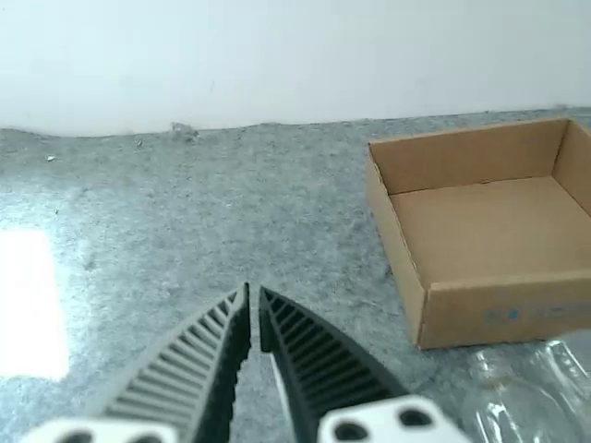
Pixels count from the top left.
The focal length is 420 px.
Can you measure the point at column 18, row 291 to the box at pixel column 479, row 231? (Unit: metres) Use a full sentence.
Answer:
The 3D distance between the point at column 18, row 291 and the box at pixel column 479, row 231 comes to 0.432 m.
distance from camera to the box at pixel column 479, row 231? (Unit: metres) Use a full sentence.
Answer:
The image puts the box at pixel column 479, row 231 at a depth of 0.382 m.
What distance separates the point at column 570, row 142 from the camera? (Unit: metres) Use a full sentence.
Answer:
In camera coordinates, the point at column 570, row 142 has a depth of 0.385 m.
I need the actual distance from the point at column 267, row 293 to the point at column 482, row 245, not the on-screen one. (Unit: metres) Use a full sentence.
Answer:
In the real scene, the point at column 267, row 293 and the point at column 482, row 245 are separated by 0.297 m, point to point.
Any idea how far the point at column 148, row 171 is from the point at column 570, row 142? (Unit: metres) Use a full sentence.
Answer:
Going straight from the point at column 148, row 171 to the point at column 570, row 142 covers 0.459 m.
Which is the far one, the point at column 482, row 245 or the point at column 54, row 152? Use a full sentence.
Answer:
Comparing the point at column 482, row 245 with the point at column 54, row 152, the object at greater depth is the point at column 54, row 152.
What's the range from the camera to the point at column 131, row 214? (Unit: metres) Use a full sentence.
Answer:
The point at column 131, row 214 sits 0.460 m from the camera.
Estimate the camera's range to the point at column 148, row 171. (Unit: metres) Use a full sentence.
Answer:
The point at column 148, row 171 has a depth from the camera of 0.523 m.
